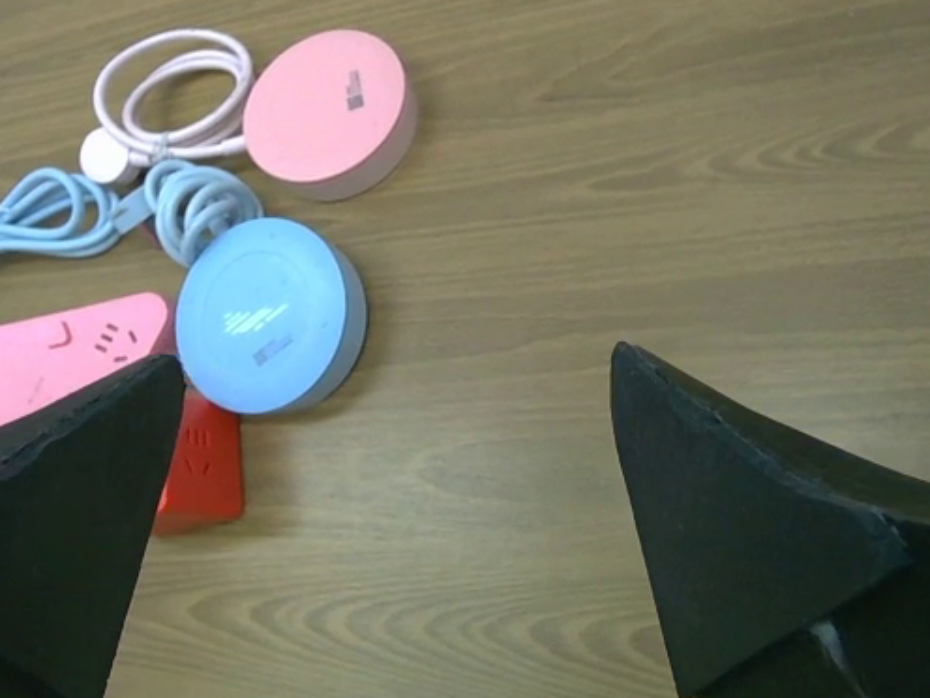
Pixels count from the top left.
To crop this photo so the pink power strip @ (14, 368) stays in but the red cube socket is cut off, which side should I trim from, left or right? right
If you kept only the pixel columns with index below width / 2, would the pink power strip still be visible? yes
If air were blown at the red cube socket from the outside inward toward the photo's middle, which way would the red cube socket be pushed, right or left? right
